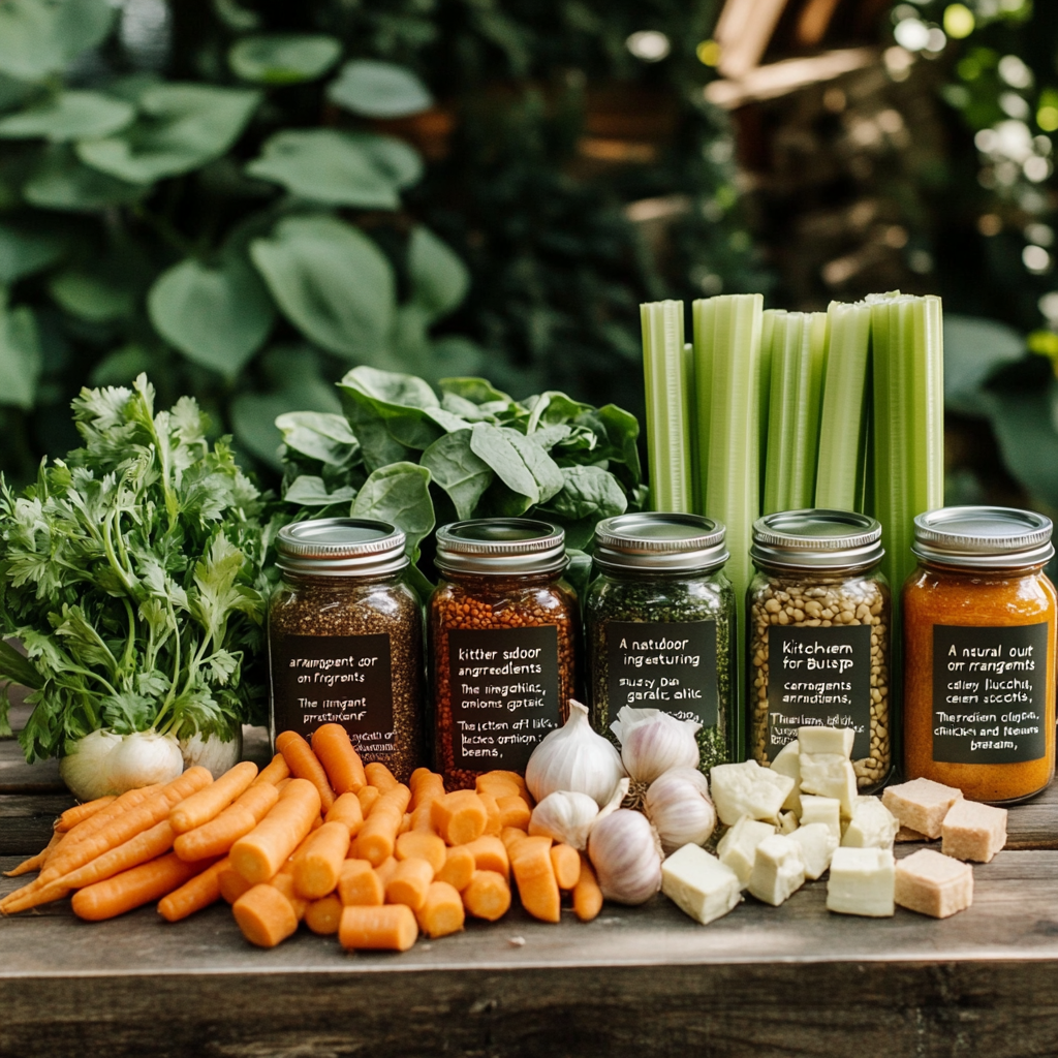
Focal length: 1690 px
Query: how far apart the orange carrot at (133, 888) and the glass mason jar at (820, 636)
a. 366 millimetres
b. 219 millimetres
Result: a.
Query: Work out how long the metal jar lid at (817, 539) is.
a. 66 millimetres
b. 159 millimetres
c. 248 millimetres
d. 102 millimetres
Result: a.
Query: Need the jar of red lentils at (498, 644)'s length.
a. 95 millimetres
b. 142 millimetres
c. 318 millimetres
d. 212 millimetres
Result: b.
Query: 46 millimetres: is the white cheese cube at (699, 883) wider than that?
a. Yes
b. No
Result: b.
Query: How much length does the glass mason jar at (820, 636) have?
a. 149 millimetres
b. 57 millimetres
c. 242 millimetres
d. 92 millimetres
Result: a.
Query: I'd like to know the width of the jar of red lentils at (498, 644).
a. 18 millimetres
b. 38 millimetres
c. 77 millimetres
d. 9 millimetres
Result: c.
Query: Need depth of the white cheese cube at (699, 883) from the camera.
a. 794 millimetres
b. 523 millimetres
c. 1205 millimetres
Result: a.
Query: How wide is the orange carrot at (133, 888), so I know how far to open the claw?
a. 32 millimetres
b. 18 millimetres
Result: b.
